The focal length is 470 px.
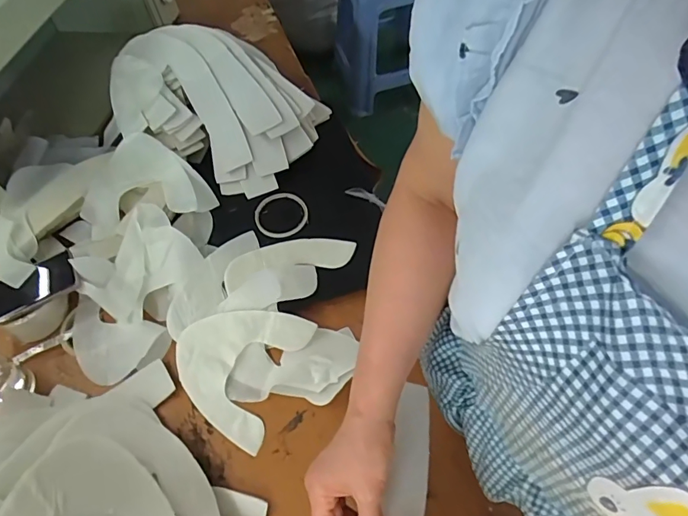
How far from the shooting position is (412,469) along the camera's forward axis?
46.6cm

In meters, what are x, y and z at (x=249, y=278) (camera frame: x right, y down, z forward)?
(-0.137, 0.029, 0.656)

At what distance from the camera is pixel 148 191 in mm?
724

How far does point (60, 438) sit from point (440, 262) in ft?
1.448

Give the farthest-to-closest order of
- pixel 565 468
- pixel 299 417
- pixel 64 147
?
pixel 64 147 > pixel 299 417 > pixel 565 468

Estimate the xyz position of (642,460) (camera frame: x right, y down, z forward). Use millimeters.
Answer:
(127, 87, 214)

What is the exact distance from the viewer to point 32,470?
0.430 metres

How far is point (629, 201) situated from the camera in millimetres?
201

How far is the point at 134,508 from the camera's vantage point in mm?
460

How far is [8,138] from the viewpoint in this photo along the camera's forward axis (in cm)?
85.5

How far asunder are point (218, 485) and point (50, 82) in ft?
3.187

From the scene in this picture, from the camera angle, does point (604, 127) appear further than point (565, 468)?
No

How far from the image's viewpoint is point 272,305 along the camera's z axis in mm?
649

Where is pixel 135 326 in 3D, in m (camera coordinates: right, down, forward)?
(-0.302, 0.099, 0.642)

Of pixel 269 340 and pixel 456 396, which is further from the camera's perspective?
pixel 269 340

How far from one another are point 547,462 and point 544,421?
0.142 feet

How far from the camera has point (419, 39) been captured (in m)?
0.266

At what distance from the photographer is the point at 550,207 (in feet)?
0.747

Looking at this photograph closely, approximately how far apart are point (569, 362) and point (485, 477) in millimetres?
248

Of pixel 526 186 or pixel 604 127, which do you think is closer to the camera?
pixel 604 127

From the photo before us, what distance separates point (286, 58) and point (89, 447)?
80.5cm

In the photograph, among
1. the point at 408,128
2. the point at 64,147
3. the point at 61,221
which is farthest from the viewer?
the point at 408,128
